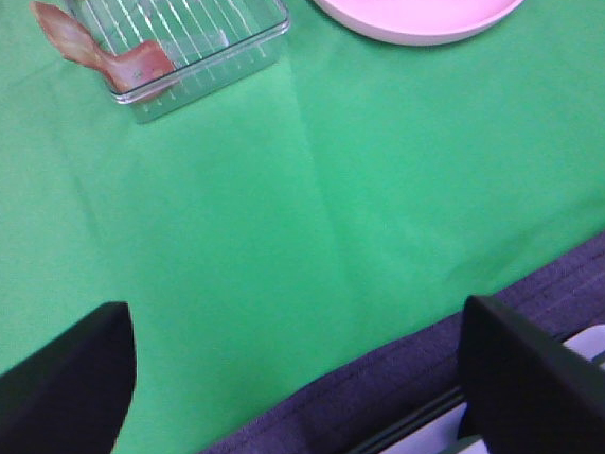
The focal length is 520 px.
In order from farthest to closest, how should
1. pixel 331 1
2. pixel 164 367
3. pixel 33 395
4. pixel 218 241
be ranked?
pixel 331 1 → pixel 218 241 → pixel 164 367 → pixel 33 395

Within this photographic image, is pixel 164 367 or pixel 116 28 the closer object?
pixel 164 367

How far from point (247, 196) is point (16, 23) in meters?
0.23

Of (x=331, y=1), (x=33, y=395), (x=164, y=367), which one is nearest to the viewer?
(x=33, y=395)

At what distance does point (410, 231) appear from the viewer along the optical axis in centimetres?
37.2

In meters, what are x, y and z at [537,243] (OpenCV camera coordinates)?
(0.169, 0.011, 0.382)

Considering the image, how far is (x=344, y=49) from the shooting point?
406 mm

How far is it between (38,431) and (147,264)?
0.924ft

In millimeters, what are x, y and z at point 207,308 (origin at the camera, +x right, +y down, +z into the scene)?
(-63, 53, 348)

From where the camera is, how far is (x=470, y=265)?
37.2 centimetres

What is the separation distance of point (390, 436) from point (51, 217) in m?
0.48

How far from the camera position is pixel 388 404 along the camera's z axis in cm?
89.4

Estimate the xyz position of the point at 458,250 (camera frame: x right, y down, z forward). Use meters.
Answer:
(0.109, 0.017, 0.371)

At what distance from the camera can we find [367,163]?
1.255 feet

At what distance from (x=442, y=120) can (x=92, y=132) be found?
25.9cm

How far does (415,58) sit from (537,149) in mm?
115

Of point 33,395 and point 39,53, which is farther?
point 39,53

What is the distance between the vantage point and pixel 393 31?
15.10 inches

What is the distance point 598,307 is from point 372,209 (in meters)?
0.80

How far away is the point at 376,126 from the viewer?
0.39m

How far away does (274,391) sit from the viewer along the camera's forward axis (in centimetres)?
33.8

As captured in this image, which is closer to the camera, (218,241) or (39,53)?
(218,241)

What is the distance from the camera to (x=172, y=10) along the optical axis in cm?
40.5
